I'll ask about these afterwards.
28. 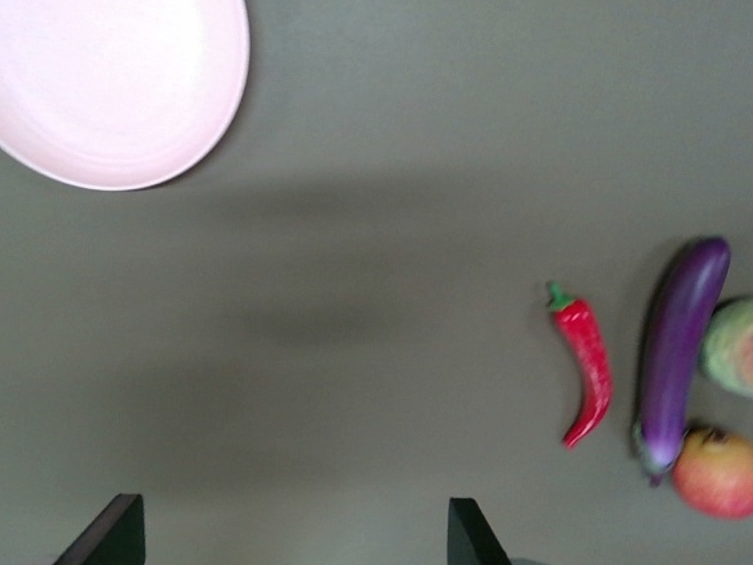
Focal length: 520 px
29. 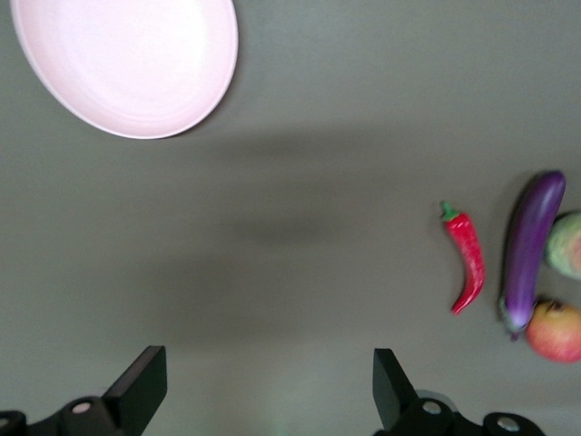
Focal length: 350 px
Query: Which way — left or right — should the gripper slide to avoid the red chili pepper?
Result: left
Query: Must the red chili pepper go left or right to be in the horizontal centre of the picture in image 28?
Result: left
